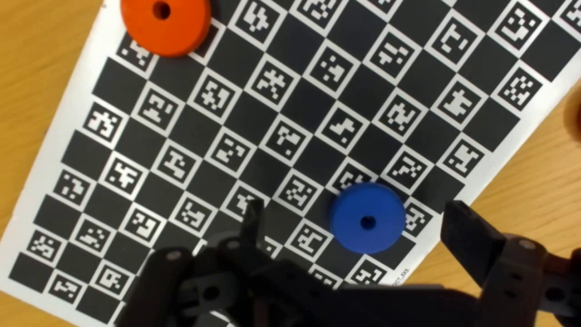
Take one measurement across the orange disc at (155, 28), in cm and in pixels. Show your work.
Real size ≈ 3.4 cm
Edge pixels: (126, 28), (209, 28)
Size in the image = 209 - 126 = 83 px
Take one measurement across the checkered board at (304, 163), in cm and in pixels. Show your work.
Real size ≈ 23.7 cm
Edge pixels: (35, 163), (504, 163)
Size in the image = 504 - 35 = 469 px
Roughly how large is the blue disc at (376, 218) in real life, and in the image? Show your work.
Real size ≈ 3.7 cm
Edge pixels: (330, 218), (405, 218)
Size in the image = 405 - 330 = 75 px
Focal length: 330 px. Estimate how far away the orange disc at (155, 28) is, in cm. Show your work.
Depth = focal length · real size / size in the image = 330 · 3.4 / 83 = 13.5 cm
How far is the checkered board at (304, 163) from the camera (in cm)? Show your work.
Depth = focal length · real size / size in the image = 330 · 23.7 / 469 = 16.7 cm
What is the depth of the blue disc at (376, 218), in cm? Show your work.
Depth = focal length · real size / size in the image = 330 · 3.7 / 75 = 16.3 cm
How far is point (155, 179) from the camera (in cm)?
17.1
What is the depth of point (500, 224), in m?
0.183
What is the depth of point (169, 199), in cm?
17.4
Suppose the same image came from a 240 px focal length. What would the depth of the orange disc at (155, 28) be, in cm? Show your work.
Depth = focal length · real size / size in the image = 240 · 3.4 / 83 = 9.8 cm
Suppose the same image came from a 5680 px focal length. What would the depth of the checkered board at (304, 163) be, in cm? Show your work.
Depth = focal length · real size / size in the image = 5680 · 23.7 / 469 = 287.0 cm
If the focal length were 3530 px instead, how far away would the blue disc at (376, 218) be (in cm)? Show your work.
Depth = focal length · real size / size in the image = 3530 · 3.7 / 75 = 174.1 cm
